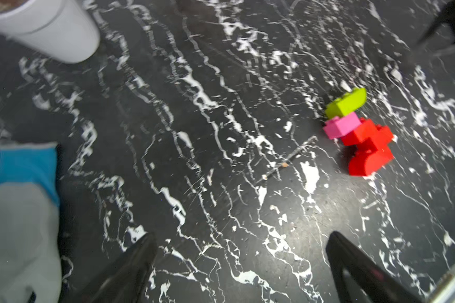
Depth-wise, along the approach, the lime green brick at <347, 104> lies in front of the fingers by 17 cm.
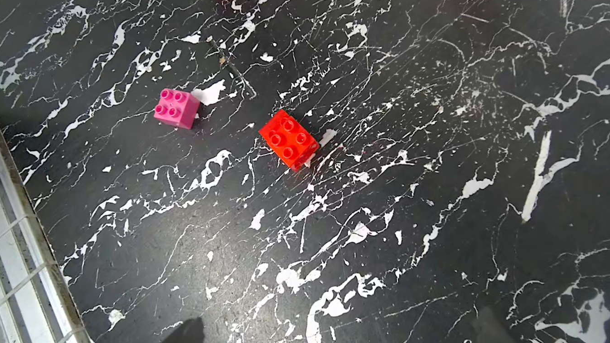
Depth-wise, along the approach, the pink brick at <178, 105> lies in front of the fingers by 24 cm.
